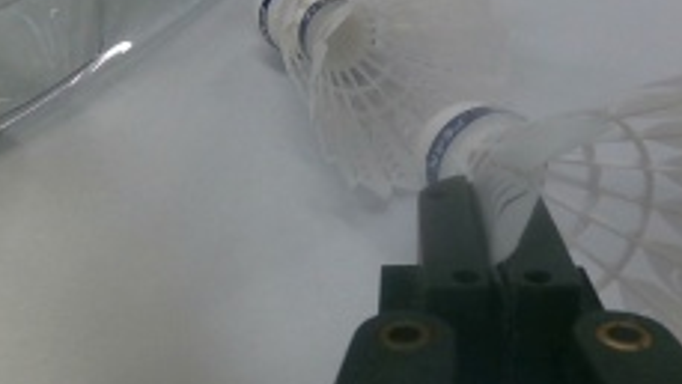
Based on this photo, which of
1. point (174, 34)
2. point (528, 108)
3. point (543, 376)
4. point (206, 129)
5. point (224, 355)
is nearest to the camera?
point (543, 376)

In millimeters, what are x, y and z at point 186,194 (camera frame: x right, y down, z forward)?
(-51, 1, 226)

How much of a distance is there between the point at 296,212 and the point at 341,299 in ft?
0.120

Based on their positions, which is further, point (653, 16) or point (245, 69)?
point (245, 69)

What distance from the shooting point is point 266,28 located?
245 millimetres

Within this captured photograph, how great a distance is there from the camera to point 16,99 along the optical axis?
0.293 m

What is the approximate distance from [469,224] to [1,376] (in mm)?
167

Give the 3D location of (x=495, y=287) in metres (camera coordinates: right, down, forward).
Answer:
(0.019, 0.012, 0.079)

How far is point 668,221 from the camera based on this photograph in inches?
5.28

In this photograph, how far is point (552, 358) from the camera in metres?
0.076

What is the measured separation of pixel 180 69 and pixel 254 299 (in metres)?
0.124

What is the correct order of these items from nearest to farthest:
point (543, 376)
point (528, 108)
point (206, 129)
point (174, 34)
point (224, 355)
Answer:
1. point (543, 376)
2. point (224, 355)
3. point (528, 108)
4. point (206, 129)
5. point (174, 34)

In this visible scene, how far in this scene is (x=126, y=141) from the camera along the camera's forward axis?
0.837ft

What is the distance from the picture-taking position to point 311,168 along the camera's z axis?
0.216 m

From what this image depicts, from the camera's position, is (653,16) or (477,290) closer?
(477,290)

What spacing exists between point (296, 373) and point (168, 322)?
0.046 meters

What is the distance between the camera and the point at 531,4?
235 mm

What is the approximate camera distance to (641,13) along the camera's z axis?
0.705ft

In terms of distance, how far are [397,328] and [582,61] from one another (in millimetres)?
166

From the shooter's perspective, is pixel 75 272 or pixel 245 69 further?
pixel 245 69

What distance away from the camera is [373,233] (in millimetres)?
191

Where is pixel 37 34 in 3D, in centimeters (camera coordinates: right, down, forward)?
(-14.4, -7.6, 32.8)
